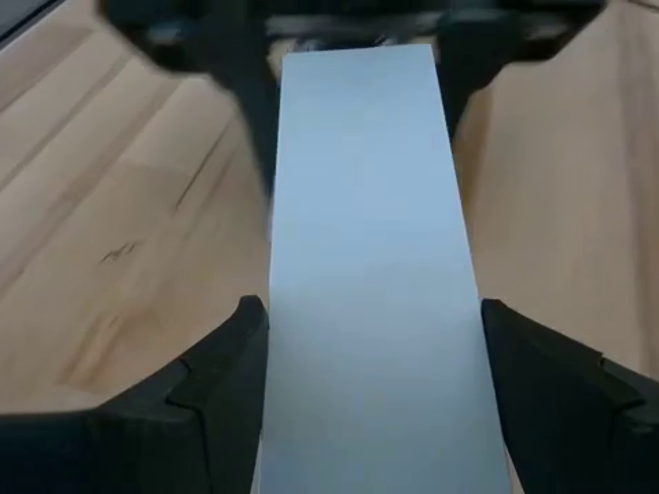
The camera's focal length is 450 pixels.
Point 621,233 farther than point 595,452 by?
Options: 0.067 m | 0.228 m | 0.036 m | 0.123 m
0.123 m
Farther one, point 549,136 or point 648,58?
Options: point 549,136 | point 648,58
point 648,58
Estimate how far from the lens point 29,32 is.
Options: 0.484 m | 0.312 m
0.312 m
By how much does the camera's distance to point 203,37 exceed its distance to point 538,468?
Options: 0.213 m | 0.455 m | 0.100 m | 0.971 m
0.100 m
